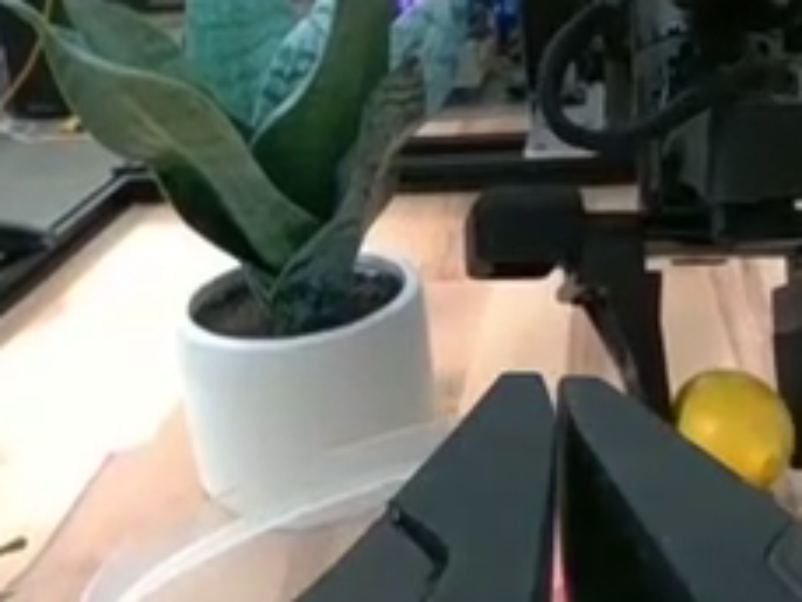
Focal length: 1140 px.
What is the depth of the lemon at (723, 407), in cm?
36.4
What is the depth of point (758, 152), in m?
0.355
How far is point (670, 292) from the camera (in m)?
0.563
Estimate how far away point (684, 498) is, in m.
0.077
